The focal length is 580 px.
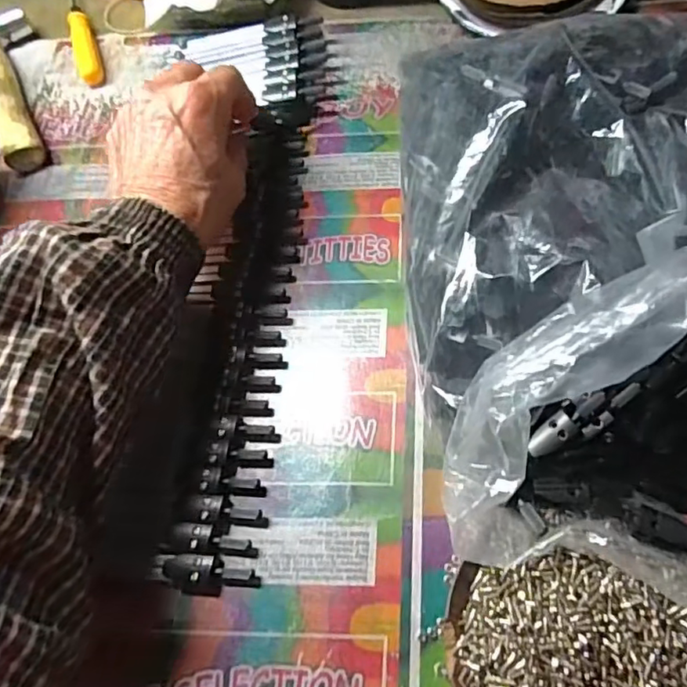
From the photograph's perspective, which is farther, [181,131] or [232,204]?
[232,204]

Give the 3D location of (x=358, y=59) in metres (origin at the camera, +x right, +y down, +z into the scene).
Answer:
(0.013, -0.204, 0.417)

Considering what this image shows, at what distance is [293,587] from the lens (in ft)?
0.883

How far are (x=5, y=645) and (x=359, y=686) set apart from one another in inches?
5.25

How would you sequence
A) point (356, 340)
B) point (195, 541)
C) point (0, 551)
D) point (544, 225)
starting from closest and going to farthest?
point (0, 551) < point (544, 225) < point (195, 541) < point (356, 340)

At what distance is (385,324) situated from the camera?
12.63 inches

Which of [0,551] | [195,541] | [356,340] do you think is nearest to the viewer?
[0,551]

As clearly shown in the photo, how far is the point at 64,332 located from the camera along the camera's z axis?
25.4cm

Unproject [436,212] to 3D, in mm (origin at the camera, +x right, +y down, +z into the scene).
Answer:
(48, -65, 283)

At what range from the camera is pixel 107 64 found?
1.497ft

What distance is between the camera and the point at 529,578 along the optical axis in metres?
0.234

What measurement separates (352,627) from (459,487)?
8.6 cm

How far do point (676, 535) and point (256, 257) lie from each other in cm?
25.8

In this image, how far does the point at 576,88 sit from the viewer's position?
0.271 metres

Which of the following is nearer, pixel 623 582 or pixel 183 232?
pixel 623 582

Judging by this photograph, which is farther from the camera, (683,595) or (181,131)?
(181,131)

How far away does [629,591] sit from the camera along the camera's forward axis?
0.222 meters

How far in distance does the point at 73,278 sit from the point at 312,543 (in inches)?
6.11

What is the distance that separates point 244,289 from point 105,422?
0.372 ft

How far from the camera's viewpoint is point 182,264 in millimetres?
290

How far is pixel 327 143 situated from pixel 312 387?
171 millimetres

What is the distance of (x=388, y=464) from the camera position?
0.287m

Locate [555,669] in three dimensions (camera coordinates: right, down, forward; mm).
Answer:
(84, 128, 219)
